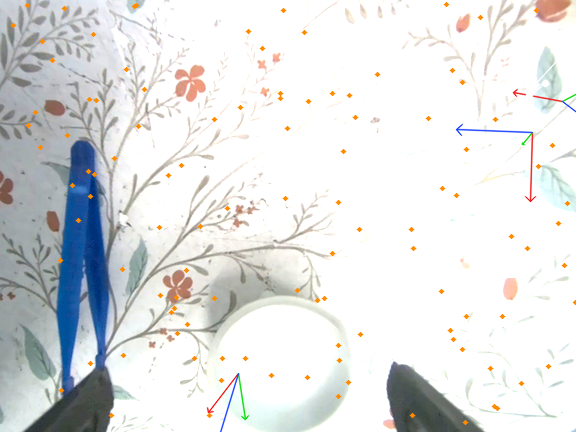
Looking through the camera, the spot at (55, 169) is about 4.7 inches away.
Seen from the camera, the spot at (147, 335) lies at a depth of 5.4 inches.
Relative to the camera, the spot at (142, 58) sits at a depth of 4.5 inches.
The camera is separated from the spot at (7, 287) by 5.0 inches.
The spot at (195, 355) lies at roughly 5.6 inches from the camera.
